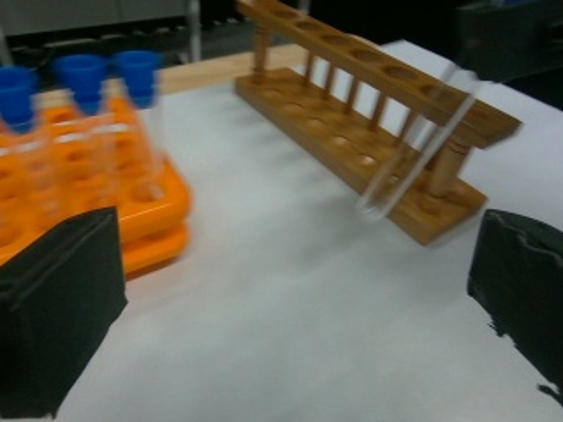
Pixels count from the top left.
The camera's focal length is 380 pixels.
Which one's further back, the point at (x=282, y=169) or the point at (x=196, y=76)? the point at (x=196, y=76)
In this picture, how far from the camera is the point at (x=338, y=94)? Roughly is fine. 40 cm
The slatted wooden tube rack located at (x=379, y=123) is how far from the point at (x=548, y=257)? Roughly is fine. 27 cm
am i right that the point at (x=548, y=257) is further from camera than the slatted wooden tube rack located at (x=379, y=123) nope
The point at (x=241, y=194) and the point at (x=196, y=106): which one is nearer to the camera? the point at (x=241, y=194)
how far apart the point at (x=196, y=106) and the point at (x=454, y=132)
Roughly is fine. 23 cm
distance from camera to the point at (x=454, y=132)? Roughly is fine. 22 cm
